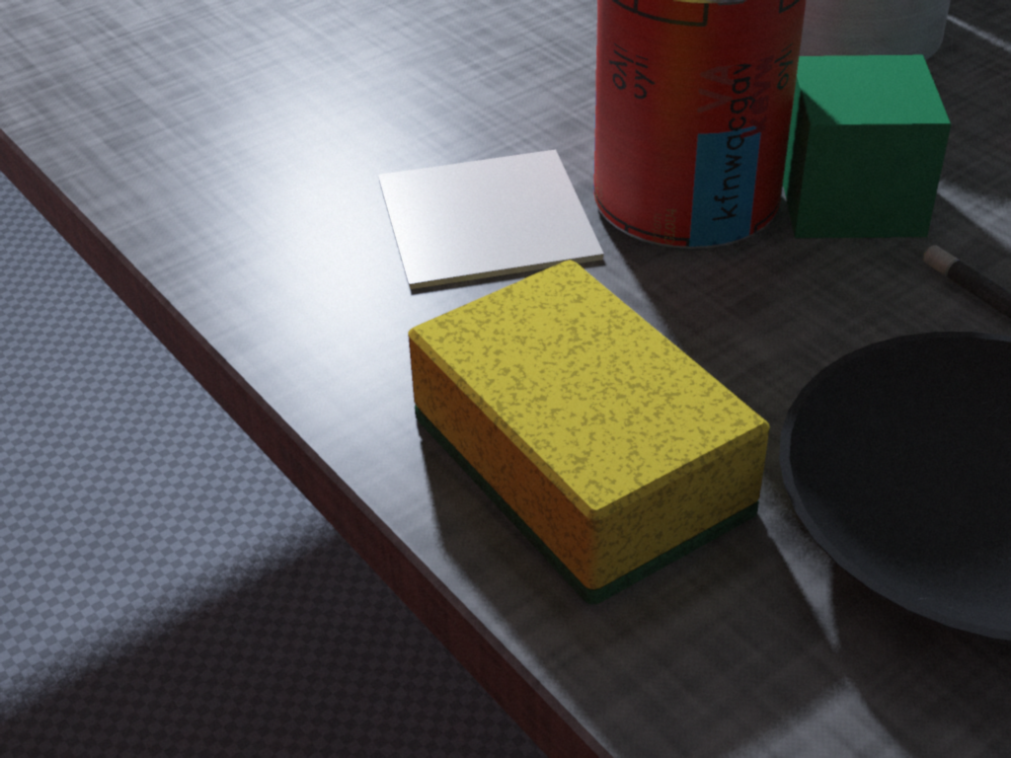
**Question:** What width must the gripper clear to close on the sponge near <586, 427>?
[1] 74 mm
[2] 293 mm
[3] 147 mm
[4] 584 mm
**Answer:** 1

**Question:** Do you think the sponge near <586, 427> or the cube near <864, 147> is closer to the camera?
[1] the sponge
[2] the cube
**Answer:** 1

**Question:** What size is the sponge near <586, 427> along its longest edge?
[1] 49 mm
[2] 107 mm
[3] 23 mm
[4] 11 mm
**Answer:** 2

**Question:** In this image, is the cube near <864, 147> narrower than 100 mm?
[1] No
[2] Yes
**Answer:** 2

